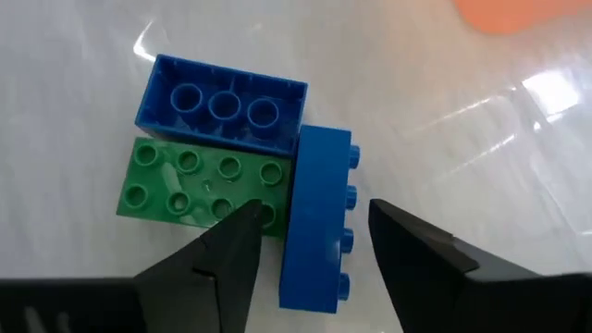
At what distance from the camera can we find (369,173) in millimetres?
144

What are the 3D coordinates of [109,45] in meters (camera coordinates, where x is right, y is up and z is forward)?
(-0.095, 0.061, 0.153)

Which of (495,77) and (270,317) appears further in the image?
(495,77)

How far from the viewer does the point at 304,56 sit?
0.158m

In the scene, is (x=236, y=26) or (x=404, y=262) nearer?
(x=404, y=262)

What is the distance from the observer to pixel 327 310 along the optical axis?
0.098m

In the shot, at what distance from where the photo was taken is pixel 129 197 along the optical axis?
118mm

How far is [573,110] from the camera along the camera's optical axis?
0.157 meters

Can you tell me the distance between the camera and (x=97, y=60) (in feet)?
0.496

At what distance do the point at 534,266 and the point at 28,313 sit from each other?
0.177 metres

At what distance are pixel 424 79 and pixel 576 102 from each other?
0.272ft

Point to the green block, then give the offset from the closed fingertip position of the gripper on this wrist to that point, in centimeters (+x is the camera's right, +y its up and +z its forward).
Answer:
(193, 185), offset (-5.1, 1.0, 1.3)

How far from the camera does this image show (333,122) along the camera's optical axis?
0.150 metres

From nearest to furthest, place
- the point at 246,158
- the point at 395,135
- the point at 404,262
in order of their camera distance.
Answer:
the point at 404,262 < the point at 246,158 < the point at 395,135

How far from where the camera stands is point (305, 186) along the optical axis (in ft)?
0.342

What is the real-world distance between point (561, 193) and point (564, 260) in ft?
0.104

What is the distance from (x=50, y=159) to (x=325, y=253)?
13.3 centimetres

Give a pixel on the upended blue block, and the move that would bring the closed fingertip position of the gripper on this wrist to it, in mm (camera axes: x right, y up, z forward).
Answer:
[315,217], offset (-3, 0, -7)

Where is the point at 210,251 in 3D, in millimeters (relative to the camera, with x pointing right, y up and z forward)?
(-19, -20, 67)
